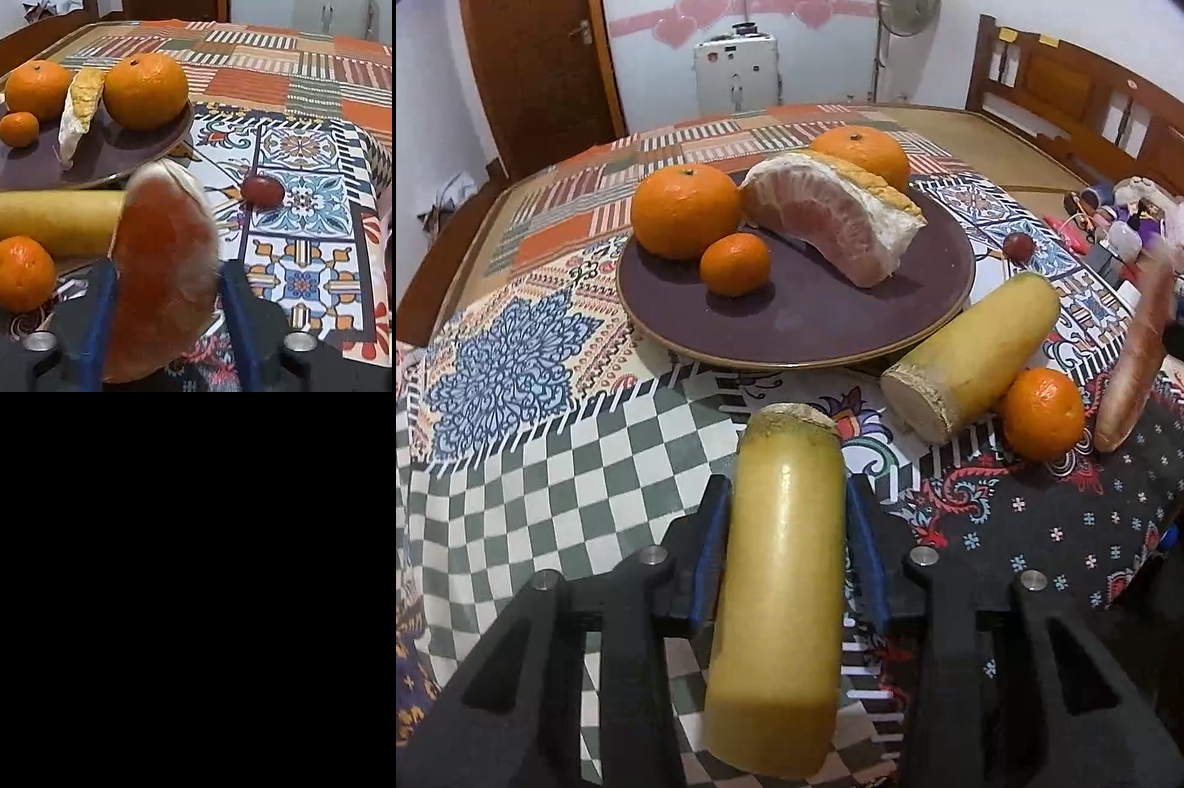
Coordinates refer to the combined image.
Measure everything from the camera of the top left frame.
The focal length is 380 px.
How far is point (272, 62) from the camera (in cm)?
94.8
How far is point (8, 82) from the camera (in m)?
0.314
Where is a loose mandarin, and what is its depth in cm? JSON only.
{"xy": [19, 272], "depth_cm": 15.9}
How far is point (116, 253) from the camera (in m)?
0.117
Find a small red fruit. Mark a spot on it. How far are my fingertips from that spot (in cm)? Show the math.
Where the fingertips would meet: at (167, 284), depth ≈ 12.9 cm
Small red fruit: at (262, 188), depth ≈ 22.9 cm
Forward = object depth - fingertip depth = 22.9 - 12.9 = 10.0 cm
Right of the fingertips ≈ 5.9 cm
Down from the fingertips ≈ -3.1 cm
Total distance = √(forward² + right² + down²) = √(10.0² + 5.9² + (-3.1)²) = 12.0 cm
